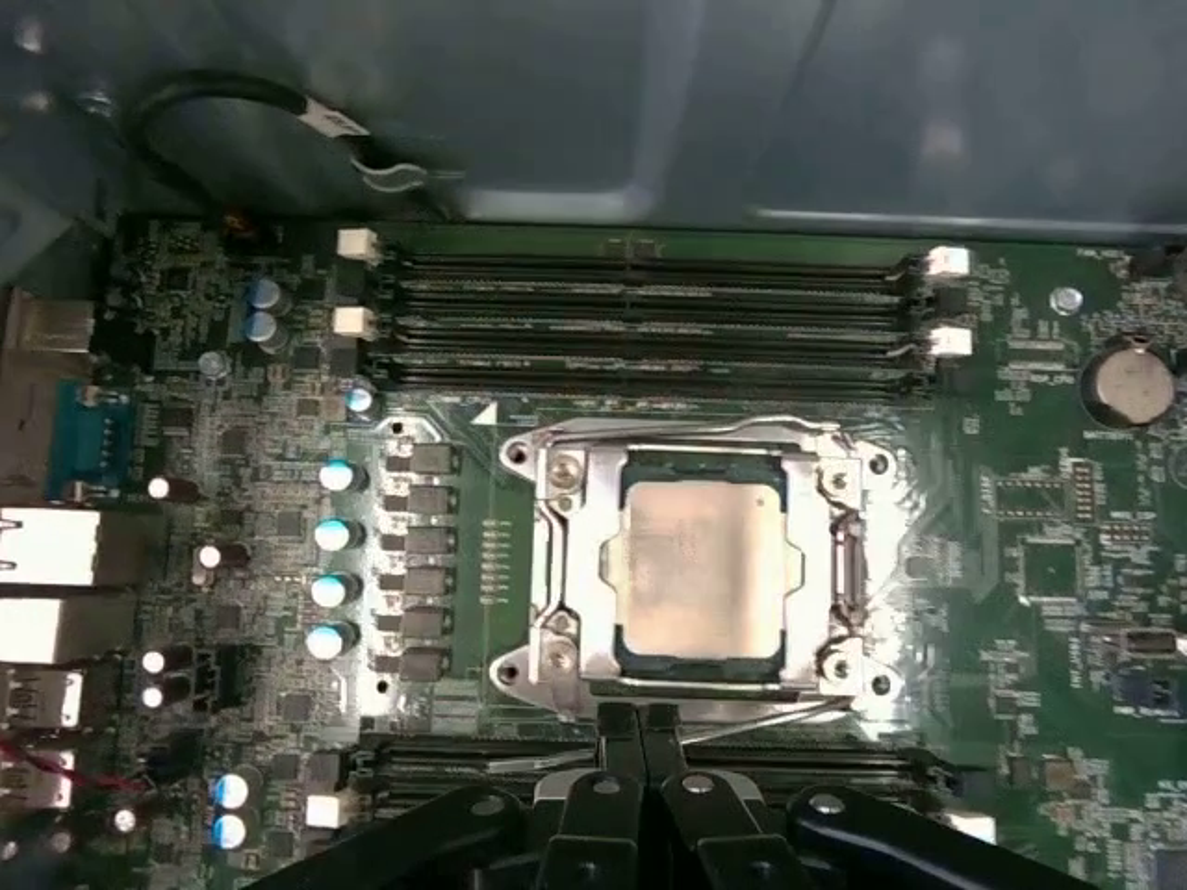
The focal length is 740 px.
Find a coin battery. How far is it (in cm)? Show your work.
Location: (1130, 386)
Edges: (1096, 419), (1161, 353)
Apparent size = sqrt((1161 - 1096)**2 + (419 - 353)**2) = 93 px
Physical size ~ 2.4 cm
Distance from the camera = focal length * physical size / apparent size = 740 * 2.4 / 93 = 19.1 cm
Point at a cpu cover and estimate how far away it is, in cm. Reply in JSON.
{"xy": [566, 557], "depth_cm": 18.4}
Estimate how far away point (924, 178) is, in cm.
17.3
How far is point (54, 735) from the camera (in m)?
0.169
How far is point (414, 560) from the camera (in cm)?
18.7
